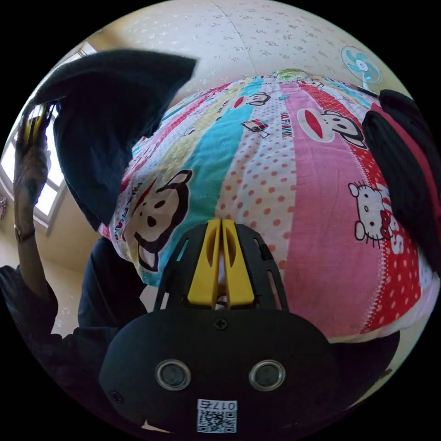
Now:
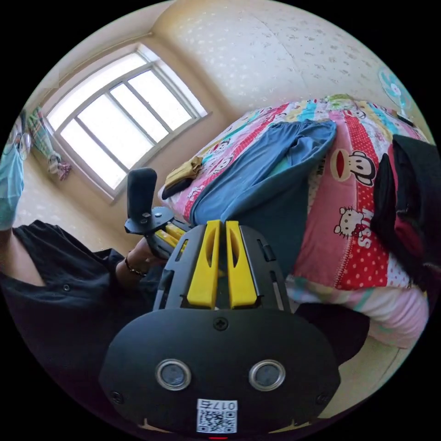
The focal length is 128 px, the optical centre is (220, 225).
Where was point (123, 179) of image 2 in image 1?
[54, 200]
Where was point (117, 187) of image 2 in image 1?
[50, 210]
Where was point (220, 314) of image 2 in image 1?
on the gripper
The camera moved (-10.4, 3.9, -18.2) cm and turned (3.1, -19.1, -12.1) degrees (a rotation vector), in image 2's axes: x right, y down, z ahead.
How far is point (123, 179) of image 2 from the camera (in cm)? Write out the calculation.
In image 1: (54, 200)
Lens distortion: too large to triangulate
Estimated depth ~ 137.2 cm
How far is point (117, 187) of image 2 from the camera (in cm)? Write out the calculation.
In image 1: (50, 210)
Lens distortion: too large to triangulate
Estimated depth ~ 134.5 cm
